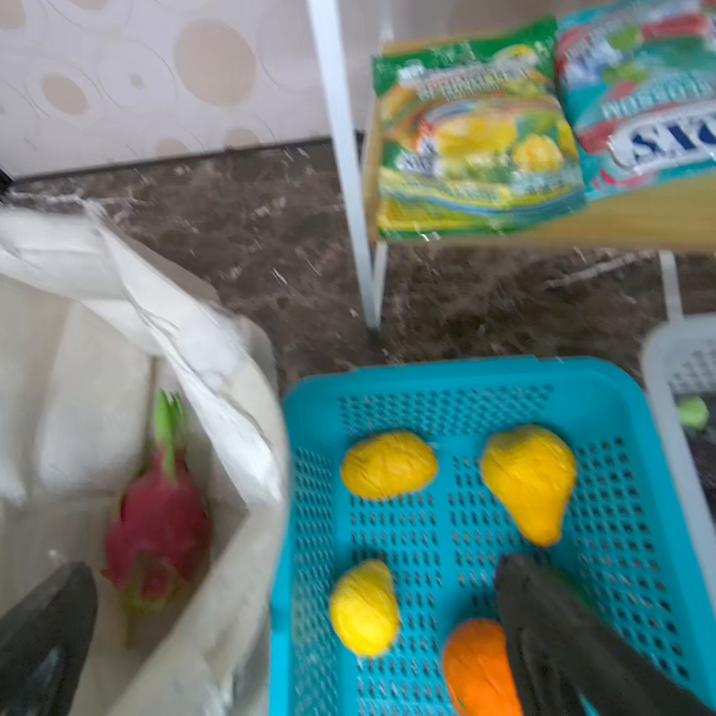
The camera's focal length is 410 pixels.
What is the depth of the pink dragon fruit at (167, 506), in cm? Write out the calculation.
True size ≈ 7.9 cm
Edges: (125, 491), (210, 523)
Size in pixels = √((210 − 125)² + (523 − 491)²) = 91 px
Depth = focal length × true size ÷ size in pixels = 410 × 7.9 ÷ 91 = 35.6 cm
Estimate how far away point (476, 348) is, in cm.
42.5
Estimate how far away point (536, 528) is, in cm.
32.7
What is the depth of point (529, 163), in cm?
26.9
